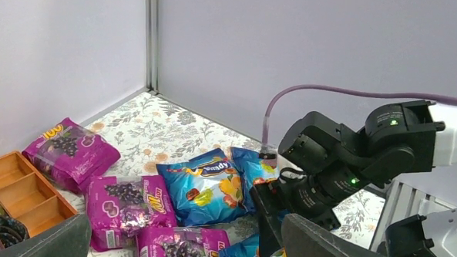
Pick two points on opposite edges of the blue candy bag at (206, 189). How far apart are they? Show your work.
Actual size ≈ 14.7 cm
Opposite edges: (171, 199), (240, 180)
Size in pixels = √((240 − 171)² + (199 − 180)²) = 72 px
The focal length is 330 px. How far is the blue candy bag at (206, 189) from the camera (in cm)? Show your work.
Distance = focal length × actual size ÷ size in pixels = 330 × 14.7 ÷ 72 = 67.4 cm
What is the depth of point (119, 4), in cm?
81.3
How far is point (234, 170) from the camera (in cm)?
70.0
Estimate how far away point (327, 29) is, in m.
0.682
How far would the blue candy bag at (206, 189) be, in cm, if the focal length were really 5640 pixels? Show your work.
Distance = focal length × actual size ÷ size in pixels = 5640 × 14.7 ÷ 72 = 1151.5 cm
